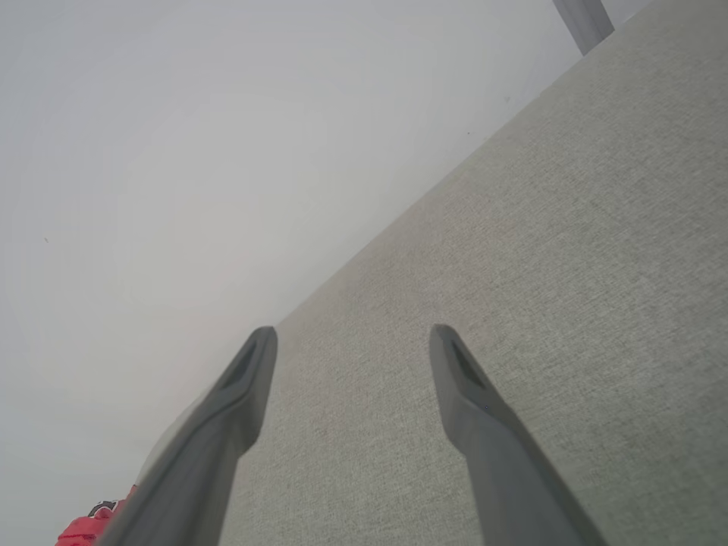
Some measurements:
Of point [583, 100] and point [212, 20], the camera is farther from point [212, 20].
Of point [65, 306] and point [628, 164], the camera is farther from point [65, 306].
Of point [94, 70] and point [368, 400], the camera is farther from point [94, 70].
